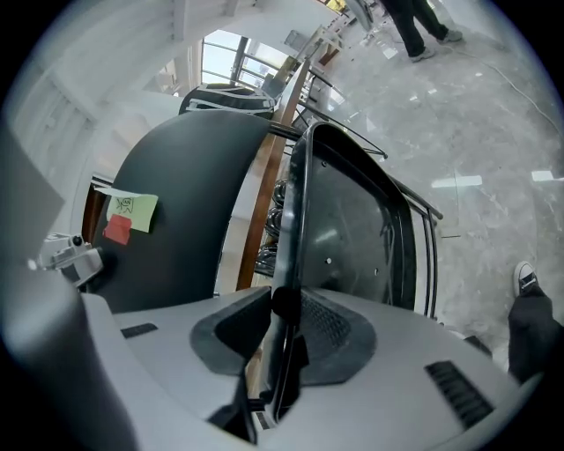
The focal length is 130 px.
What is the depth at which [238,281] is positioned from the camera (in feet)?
0.75

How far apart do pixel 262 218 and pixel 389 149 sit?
1014 mm

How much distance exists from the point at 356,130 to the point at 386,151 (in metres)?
0.47

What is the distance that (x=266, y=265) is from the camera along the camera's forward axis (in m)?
1.19

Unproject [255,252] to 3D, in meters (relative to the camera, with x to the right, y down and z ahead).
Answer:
(-0.052, 0.058, 0.245)

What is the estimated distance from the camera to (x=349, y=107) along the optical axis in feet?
3.74

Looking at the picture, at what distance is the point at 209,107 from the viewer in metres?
0.40

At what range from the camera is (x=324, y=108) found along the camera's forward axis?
5.337 feet

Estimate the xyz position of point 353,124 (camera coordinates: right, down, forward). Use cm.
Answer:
(70.1, -96.0, 104.7)

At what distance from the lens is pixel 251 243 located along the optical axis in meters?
0.24

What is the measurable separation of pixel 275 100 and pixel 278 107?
0.226 ft

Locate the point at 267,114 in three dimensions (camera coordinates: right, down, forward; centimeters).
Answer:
(-6.7, -47.8, 49.3)

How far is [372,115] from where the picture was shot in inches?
33.52

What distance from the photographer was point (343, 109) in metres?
1.24

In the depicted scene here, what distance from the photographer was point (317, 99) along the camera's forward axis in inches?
76.85
